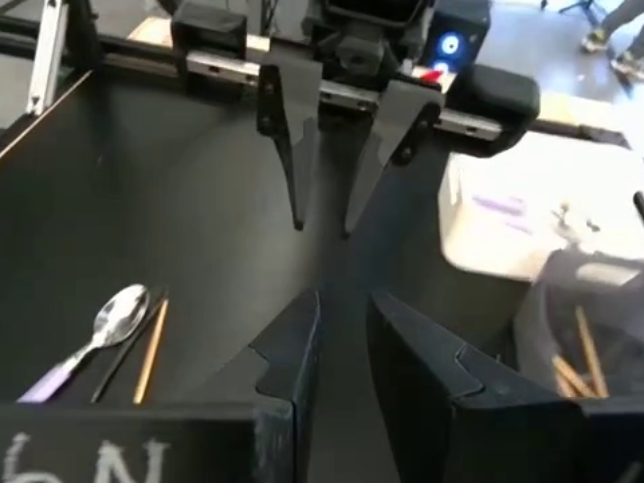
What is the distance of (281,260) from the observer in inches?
16.68

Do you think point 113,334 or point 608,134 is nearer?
point 113,334

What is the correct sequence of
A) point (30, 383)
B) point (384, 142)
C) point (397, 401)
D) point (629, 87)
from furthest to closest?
point (629, 87) → point (30, 383) → point (384, 142) → point (397, 401)

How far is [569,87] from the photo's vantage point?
2.500 meters

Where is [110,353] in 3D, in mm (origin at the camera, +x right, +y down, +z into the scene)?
(-168, 89, 342)

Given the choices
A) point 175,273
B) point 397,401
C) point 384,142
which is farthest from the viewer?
point 175,273

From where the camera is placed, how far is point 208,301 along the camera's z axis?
0.384 meters

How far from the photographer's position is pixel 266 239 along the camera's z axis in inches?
17.33

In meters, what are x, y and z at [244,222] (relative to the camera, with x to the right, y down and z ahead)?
(-0.080, -0.020, 0.453)

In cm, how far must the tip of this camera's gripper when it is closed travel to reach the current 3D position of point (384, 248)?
34.5

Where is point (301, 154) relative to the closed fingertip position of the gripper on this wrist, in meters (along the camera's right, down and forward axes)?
(-0.018, -0.059, 0.099)

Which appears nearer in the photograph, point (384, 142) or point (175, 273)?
point (384, 142)

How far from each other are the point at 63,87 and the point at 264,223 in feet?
1.175

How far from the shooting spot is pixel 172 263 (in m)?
0.407

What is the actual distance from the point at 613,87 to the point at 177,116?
2.865 metres

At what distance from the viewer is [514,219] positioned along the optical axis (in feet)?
1.584

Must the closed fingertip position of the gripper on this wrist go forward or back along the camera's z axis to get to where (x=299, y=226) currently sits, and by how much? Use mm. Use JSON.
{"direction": "forward", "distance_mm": 99}

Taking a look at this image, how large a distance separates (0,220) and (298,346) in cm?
46.3

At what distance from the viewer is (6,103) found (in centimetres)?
173.5

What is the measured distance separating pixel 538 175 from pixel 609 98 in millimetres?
2534

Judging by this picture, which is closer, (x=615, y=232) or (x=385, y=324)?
(x=385, y=324)

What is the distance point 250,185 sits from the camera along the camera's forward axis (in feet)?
1.606

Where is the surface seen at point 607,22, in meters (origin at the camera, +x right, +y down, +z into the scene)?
(1.786, -1.374, 2.745)

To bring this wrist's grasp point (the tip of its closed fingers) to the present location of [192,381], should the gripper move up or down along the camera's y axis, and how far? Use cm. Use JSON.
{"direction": "down", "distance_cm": 9.0}

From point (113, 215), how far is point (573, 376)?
0.449 meters

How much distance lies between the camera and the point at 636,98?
2.529 meters

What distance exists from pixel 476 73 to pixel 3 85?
2.233 metres
